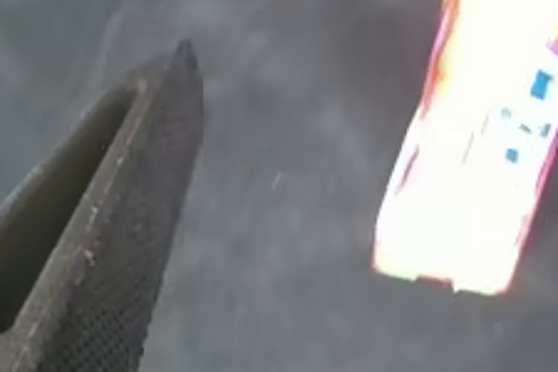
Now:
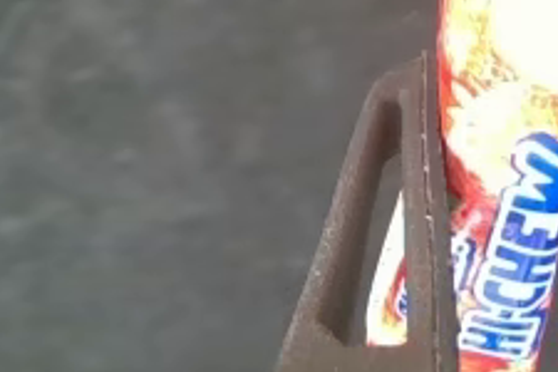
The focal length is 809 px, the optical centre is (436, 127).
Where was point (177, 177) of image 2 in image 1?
[347, 202]
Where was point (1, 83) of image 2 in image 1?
hidden
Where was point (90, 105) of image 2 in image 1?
[226, 130]
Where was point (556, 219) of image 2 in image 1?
moved
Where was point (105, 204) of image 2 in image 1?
[262, 241]
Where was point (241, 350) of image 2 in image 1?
out of view
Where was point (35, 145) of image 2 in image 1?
hidden
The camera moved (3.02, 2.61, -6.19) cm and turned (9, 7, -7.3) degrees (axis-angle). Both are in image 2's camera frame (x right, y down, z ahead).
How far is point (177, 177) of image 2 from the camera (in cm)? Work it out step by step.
In image 1: (347, 202)
Lens distortion: small
With the camera's turn undone = (347, 202) rotated by (-9, -7, 7.3) degrees = (224, 317)
Parallax in y = 317 − 177 = 140 px
Pixels from centre = 317 − 127 = 190 px
Depth = (focal length × move down − pixels from centre × move ahead) / parallax = (809 × 2.61 − 190 × (-6.19)) / 140 = (2111.49 − (-1176.1)) / 140 = 3287.59 / 140 = 23.5 cm
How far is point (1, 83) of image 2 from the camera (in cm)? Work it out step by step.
In image 1: hidden, so can't triangulate
Estimated depth ≈ 22.2 cm
